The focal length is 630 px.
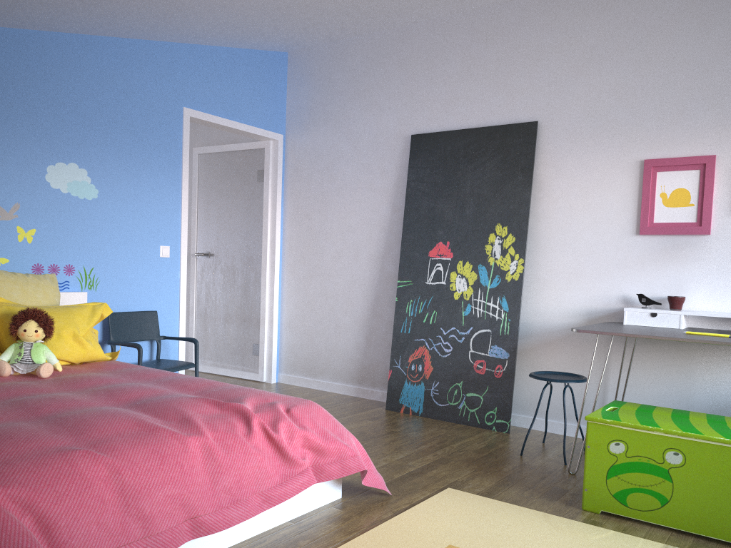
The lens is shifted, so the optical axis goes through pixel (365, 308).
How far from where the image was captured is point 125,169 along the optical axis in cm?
420

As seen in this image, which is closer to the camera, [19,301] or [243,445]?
[243,445]

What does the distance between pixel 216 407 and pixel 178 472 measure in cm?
44

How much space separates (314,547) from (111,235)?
2.73 metres

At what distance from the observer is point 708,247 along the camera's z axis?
11.7 feet

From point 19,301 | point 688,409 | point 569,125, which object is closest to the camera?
point 19,301

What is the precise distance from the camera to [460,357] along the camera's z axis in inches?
169

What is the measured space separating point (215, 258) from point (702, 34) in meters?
4.06

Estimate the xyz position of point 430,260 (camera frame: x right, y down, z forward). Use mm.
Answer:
(462, -344, 4467)

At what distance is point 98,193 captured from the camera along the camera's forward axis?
4055mm

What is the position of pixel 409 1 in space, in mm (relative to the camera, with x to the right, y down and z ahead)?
(270, -1893, 3887)

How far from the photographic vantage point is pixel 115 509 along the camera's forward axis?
1863mm

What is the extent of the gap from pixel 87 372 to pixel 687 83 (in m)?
3.61

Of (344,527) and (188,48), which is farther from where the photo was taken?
(188,48)

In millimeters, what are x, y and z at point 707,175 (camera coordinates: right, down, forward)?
(1908, -743, 3531)

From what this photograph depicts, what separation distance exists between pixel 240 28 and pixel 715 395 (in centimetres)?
371

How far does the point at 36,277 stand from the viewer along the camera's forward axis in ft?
11.6

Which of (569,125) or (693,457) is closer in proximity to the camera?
(693,457)

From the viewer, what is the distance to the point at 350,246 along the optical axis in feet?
16.5

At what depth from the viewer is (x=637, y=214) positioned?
3.77 meters

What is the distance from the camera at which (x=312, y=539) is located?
2.37 m

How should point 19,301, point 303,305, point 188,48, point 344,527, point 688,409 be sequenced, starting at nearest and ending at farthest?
point 344,527 < point 19,301 < point 688,409 < point 188,48 < point 303,305

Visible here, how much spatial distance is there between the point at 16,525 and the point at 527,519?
1888mm
